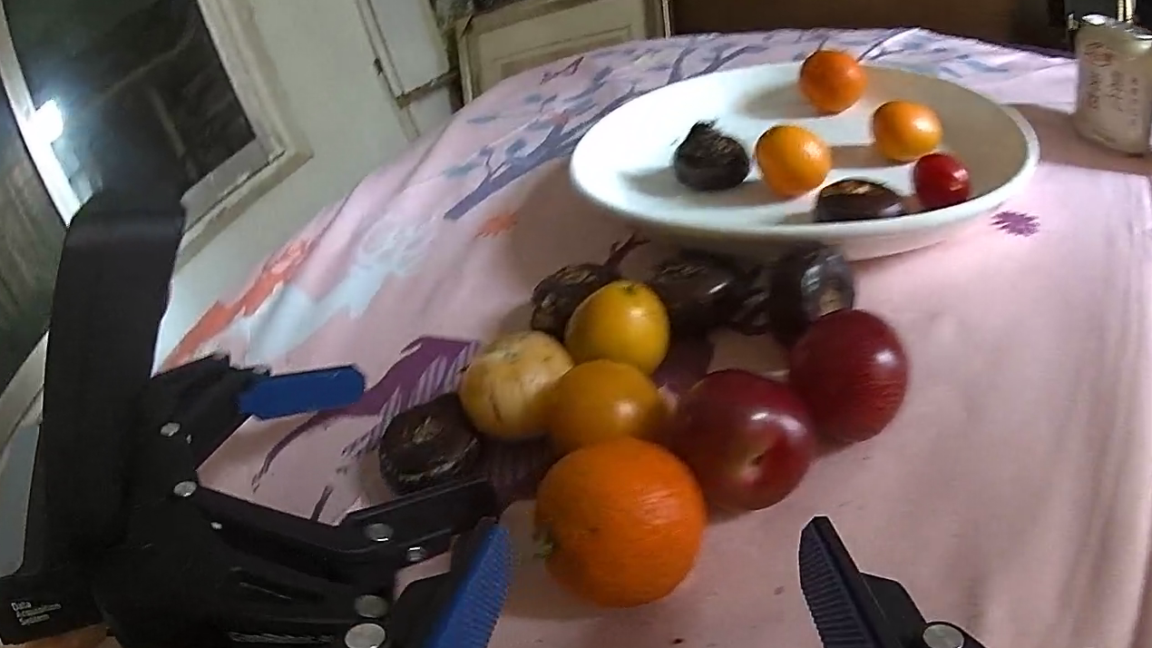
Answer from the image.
<question>With a gradient filter shading the lower part of the frame, which of the large orange located at [620, 514] or the small orange located at [792, 158] receives heavier shading? Return JSON.</question>
<answer>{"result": "the large orange"}</answer>
<question>Suppose a depth-based mist overlay is applied to the picture. Which of the small orange located at [792, 158] or the large orange located at [620, 514] would be hidden more by the mist? Return JSON.</question>
<answer>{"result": "the small orange"}</answer>
<question>Taking x to grow rightward, would the offset dx = x_centre - x_object for the small orange located at [792, 158] be positive or negative? Return JSON.</question>
<answer>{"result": "negative"}</answer>
<question>Nudging the small orange located at [792, 158] so it sits further from the image's vertical centre line means moving it which way, right or left? Return JSON.</question>
<answer>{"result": "right"}</answer>
